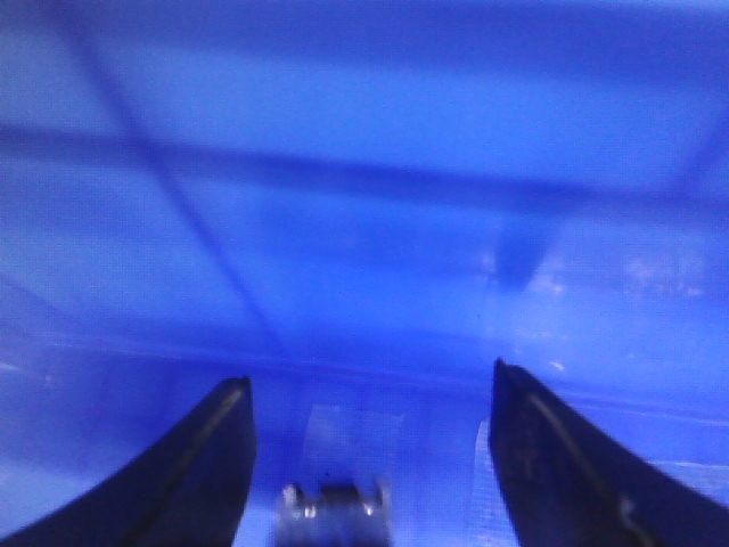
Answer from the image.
The surface at [646, 416] to the surface at [180, 73], how far? Round it.
Answer:
Approximately 17 cm.
Let me know the depth of the surface at [646, 416]. Round it.
Answer:
Around 18 cm.
What's the depth to the surface at [180, 73]? Round it.
Answer:
Roughly 7 cm.
From the viewpoint of this shot, is the surface at [322, 377] under 8.2 cm away? (Y/N)
Answer:
N
What is the depth value of the surface at [116, 37]? Round it.
Answer:
The depth is 6 cm.
Say the depth of the surface at [557, 401]. Round it.
Answer:
It's 10 cm away.
Okay, how far behind the surface at [188, 169] does the surface at [482, 318] sit? Round it.
Answer:
Around 4 cm, I think.
